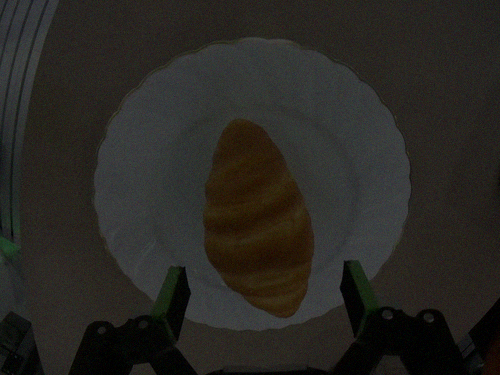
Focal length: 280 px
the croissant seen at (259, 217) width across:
0.063 metres
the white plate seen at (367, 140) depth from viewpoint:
0.165 metres
